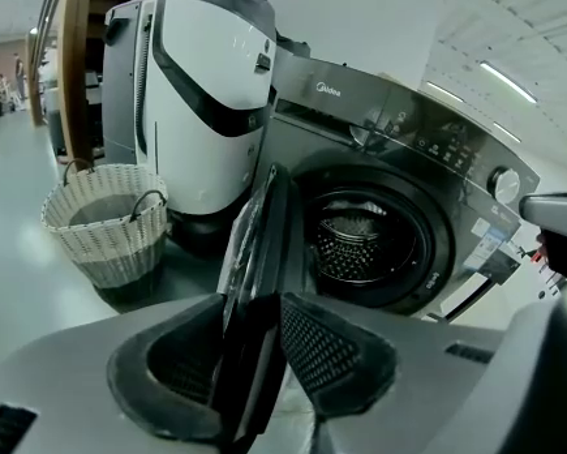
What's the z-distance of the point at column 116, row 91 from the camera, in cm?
Close to 47.0 cm.

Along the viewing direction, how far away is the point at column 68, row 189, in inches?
It's 16.7 in away.

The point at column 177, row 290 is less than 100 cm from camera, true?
Yep

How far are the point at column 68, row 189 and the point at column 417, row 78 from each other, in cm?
I get 229.7 cm.

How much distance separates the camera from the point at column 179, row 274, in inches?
About 31.3 in.

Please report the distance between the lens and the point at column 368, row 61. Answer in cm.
The point at column 368, row 61 sits about 122.4 cm away.

